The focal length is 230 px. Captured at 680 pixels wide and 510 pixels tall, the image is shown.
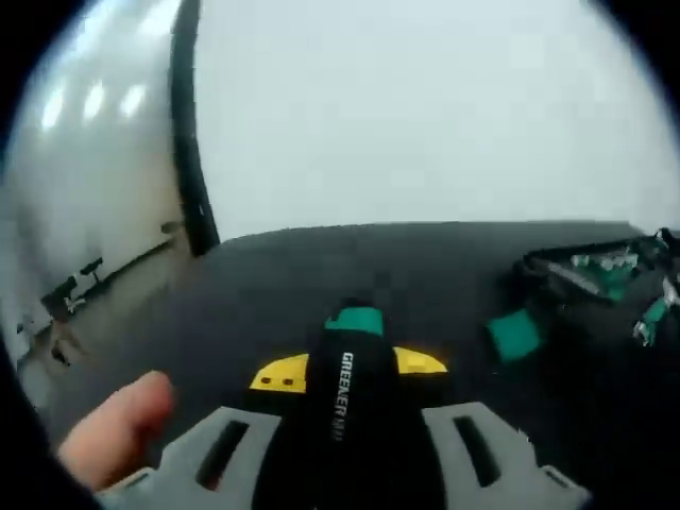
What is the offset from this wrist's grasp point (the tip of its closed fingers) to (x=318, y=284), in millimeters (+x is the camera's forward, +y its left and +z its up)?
(96, 23, 21)

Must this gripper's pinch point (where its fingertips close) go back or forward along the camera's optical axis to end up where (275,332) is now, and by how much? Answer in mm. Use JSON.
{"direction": "forward", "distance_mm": 32}

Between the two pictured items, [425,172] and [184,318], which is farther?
[425,172]

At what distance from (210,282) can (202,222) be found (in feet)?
0.856

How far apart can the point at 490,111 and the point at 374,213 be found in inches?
12.35

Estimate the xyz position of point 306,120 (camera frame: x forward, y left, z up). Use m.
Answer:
(0.351, 0.068, 0.243)

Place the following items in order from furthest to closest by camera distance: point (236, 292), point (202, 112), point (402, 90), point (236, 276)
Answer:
point (202, 112) > point (402, 90) > point (236, 276) > point (236, 292)

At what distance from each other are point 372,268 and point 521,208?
0.374m

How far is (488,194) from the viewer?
1.173ft

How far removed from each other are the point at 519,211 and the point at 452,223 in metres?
0.171

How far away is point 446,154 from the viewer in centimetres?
34.3

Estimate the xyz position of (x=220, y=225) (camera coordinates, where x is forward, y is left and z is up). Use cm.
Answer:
(45.8, 28.4, 6.7)

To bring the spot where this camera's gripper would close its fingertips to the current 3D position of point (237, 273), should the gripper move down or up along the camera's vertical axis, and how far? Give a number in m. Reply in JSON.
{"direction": "up", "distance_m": 0.026}

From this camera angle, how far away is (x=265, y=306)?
0.625 feet

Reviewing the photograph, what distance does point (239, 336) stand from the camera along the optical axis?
0.152 meters

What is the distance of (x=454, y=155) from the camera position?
13.43 inches

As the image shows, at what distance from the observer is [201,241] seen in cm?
44.8

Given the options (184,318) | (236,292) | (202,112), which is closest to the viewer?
(184,318)

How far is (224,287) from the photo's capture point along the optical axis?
23.7cm

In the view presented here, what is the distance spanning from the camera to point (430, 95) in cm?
30.1

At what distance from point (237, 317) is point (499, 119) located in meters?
0.512

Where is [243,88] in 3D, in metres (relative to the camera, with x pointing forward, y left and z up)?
(0.328, 0.202, 0.335)

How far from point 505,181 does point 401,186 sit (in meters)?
0.218

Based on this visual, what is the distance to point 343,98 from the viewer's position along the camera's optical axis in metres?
0.326

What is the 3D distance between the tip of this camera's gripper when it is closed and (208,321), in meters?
0.132

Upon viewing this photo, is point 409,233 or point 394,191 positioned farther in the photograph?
point 394,191

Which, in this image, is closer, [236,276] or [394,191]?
[236,276]
